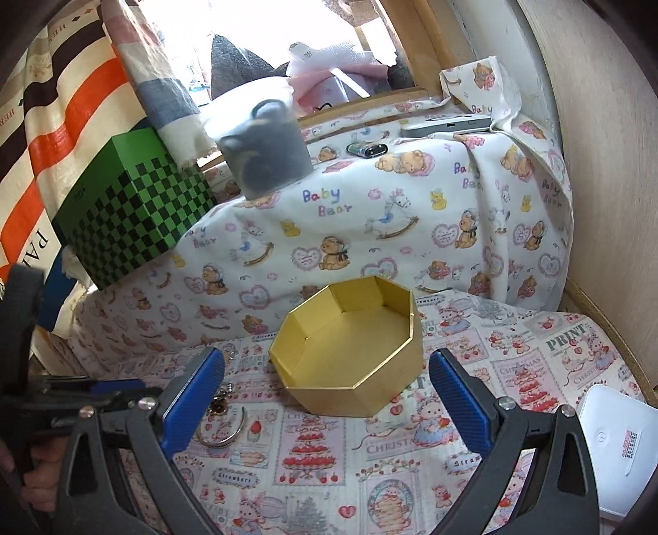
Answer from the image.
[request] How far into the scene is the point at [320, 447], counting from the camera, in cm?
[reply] 15.1 cm
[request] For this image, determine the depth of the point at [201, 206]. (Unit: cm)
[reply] 27.6 cm
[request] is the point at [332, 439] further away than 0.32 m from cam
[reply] nope
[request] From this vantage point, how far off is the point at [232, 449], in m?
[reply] 0.164 m
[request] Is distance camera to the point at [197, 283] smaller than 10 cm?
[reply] nope
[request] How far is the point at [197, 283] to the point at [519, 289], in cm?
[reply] 38.1 cm
